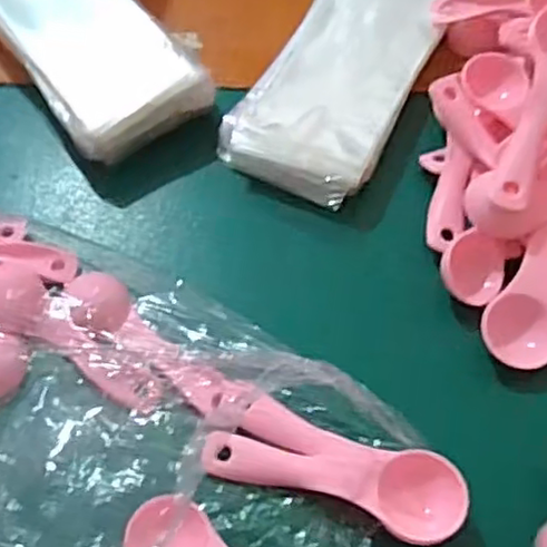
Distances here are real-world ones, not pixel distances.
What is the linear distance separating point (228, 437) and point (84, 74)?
0.225 metres

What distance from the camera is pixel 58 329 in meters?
0.356

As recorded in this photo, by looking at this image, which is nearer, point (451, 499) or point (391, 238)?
point (451, 499)

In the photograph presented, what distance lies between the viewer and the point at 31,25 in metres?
0.436

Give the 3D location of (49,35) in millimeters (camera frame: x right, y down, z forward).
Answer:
(-136, -145, 432)

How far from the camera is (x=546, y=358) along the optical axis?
0.366 meters

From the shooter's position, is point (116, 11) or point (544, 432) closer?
point (544, 432)

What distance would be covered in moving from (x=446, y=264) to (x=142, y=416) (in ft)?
0.550

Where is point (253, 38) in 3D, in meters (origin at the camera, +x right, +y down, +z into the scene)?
(-0.014, -0.157, 0.489)

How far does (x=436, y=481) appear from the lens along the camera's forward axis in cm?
32.2

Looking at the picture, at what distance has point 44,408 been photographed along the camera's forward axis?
13.93 inches

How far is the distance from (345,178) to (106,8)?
0.183 m

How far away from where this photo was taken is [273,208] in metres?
0.415

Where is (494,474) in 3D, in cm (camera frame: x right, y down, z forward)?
(9.8, 9.0, 34.6)

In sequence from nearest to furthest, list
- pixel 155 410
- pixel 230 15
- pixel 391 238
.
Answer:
pixel 155 410 < pixel 391 238 < pixel 230 15

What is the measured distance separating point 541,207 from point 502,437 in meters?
0.119

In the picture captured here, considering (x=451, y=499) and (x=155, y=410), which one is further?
(x=155, y=410)

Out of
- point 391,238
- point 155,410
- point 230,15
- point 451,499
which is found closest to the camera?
point 451,499

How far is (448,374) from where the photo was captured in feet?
1.213

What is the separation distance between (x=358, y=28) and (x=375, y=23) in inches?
0.46

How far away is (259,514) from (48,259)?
173 millimetres

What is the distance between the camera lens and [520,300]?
1.221 feet

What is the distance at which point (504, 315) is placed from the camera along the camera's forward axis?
371 mm
